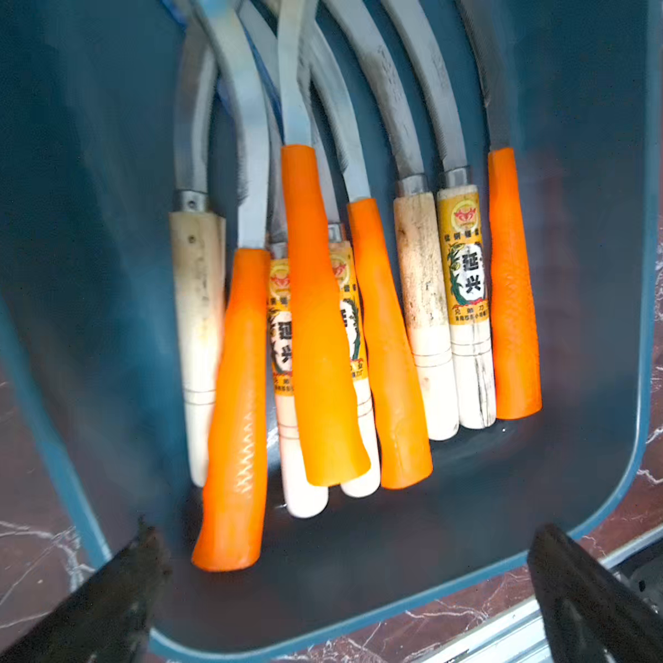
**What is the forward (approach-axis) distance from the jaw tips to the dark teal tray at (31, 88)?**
~10.5 cm

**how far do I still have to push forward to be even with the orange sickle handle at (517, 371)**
~12.5 cm

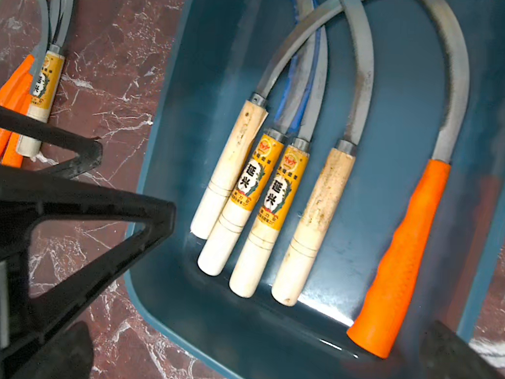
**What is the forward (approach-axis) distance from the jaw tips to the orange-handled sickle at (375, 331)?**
~10.4 cm

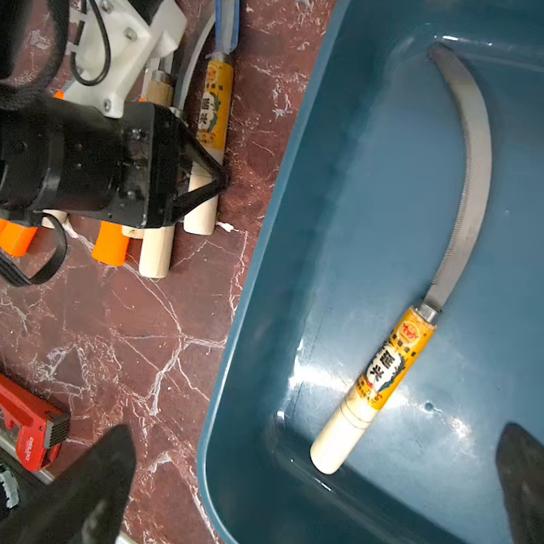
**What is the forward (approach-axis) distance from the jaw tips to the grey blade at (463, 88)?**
~18.4 cm

